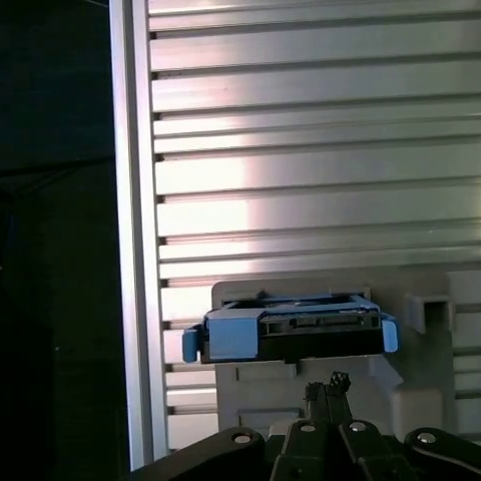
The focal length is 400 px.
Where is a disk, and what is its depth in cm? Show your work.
Position in the image: (286, 334)
Edge pixels: (190, 326), (397, 328)
Span in pixels = √((397 - 190)² + (328 - 326)²) = 207 px
True span ≈ 11.1 cm
Distance from the camera = focal length × true span / span in pixels = 400 × 11.1 / 207 = 21.4 cm
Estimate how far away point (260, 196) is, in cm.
37.4
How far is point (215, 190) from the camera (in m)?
0.375
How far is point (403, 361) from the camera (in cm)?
36.1
